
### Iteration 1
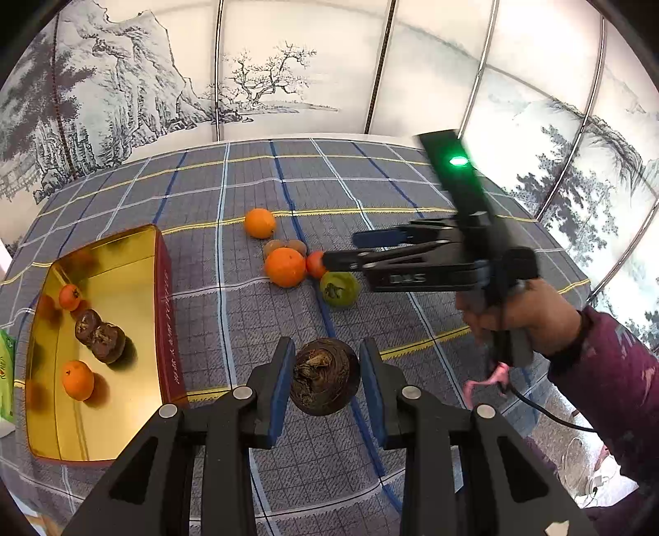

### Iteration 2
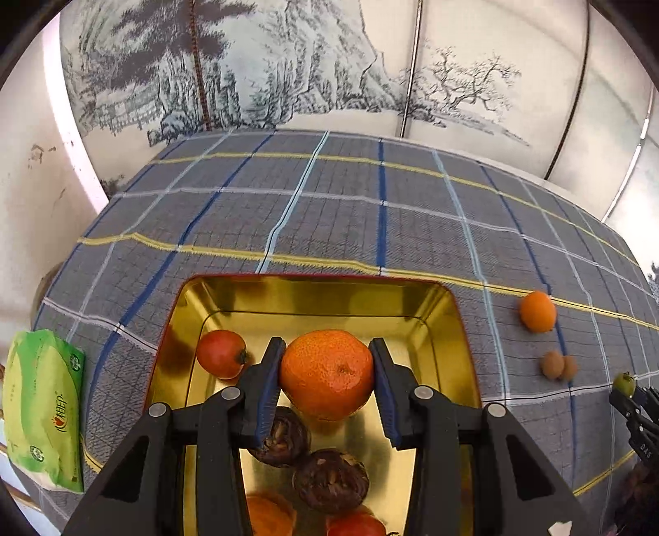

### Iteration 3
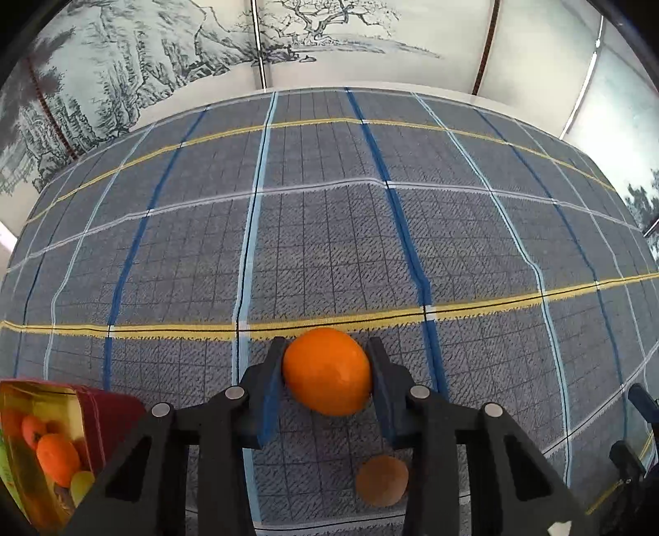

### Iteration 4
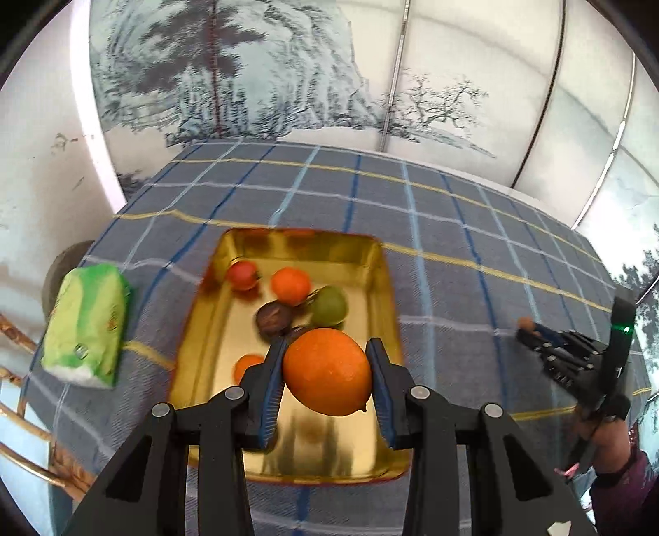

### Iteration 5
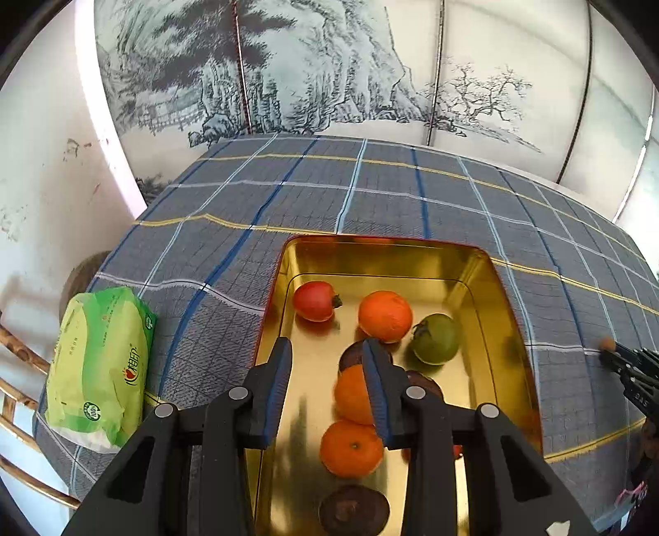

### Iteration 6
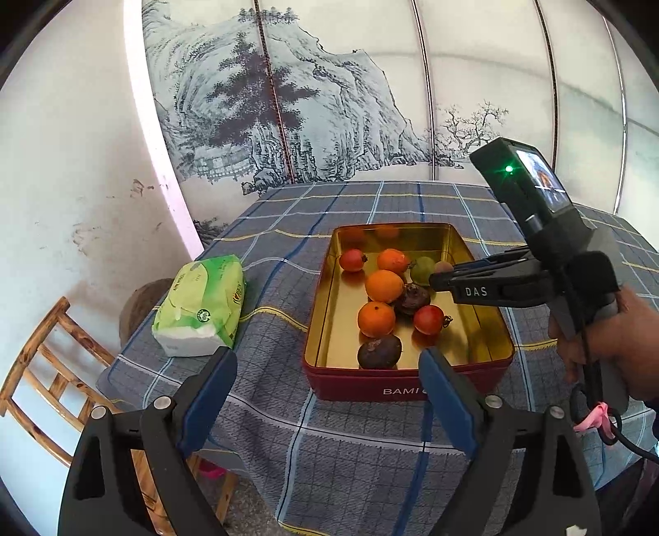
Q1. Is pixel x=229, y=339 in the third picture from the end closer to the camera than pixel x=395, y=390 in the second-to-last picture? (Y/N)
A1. N

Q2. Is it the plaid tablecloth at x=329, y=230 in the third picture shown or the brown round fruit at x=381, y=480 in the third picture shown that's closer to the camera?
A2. brown round fruit

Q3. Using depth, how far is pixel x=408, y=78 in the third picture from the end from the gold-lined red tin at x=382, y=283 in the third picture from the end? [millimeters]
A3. 635

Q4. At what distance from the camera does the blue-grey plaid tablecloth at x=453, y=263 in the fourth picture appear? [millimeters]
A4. 333

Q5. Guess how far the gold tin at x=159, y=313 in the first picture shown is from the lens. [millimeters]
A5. 170

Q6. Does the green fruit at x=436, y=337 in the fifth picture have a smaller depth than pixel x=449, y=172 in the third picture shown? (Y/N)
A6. Y

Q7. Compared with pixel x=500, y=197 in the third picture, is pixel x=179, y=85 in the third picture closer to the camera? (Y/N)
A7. N

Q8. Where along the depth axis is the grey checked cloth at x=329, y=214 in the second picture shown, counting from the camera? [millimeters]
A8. 267

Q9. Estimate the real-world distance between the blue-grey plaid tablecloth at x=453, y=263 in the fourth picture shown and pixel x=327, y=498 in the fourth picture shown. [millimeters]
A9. 326

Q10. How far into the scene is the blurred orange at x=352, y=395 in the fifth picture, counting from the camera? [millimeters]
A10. 129

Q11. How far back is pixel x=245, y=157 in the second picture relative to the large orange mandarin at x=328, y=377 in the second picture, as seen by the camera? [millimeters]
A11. 274

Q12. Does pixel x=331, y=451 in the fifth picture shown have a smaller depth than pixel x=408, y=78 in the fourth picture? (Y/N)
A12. Y

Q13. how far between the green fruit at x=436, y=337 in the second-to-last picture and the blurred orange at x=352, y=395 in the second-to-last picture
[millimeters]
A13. 74

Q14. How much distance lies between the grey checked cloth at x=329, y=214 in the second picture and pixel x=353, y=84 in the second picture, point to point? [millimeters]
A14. 424

